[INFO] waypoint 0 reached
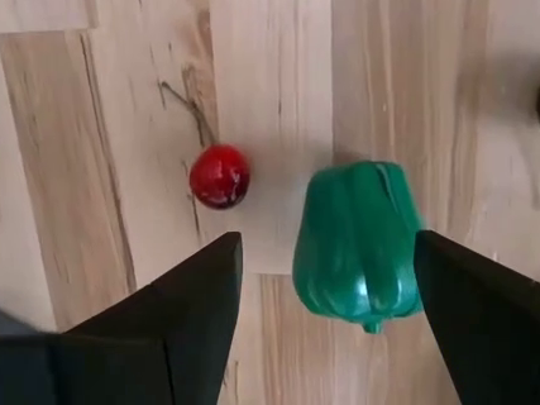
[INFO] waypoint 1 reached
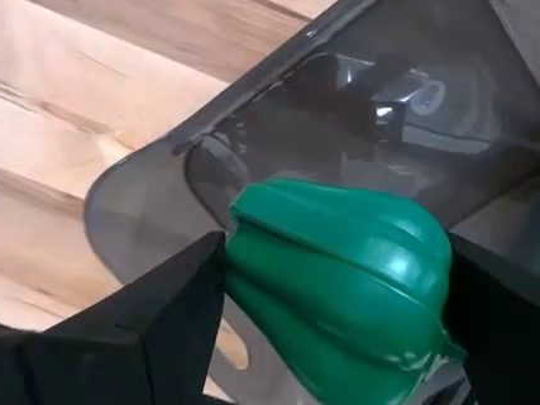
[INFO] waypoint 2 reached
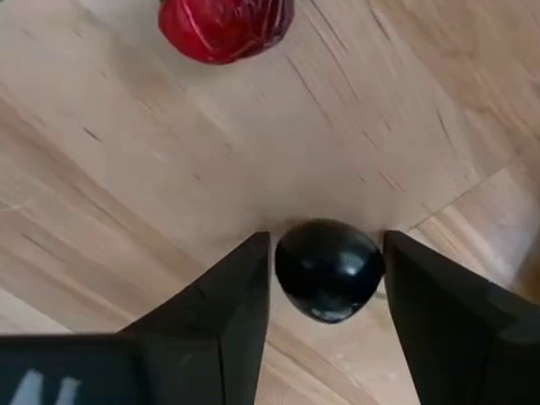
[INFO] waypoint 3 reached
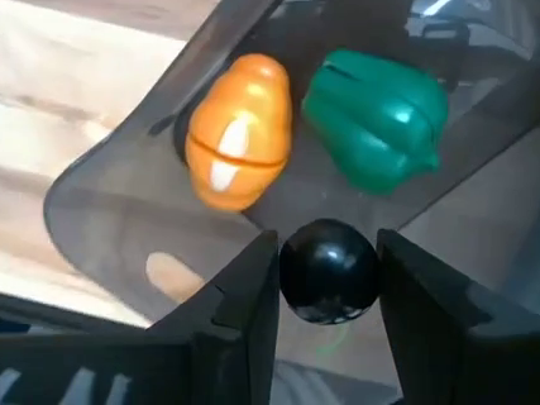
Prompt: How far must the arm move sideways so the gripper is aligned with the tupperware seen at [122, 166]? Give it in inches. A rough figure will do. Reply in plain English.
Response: For the fingers to line up with the tupperware seen at [122, 166], the hand should shift 4 inches to the left.

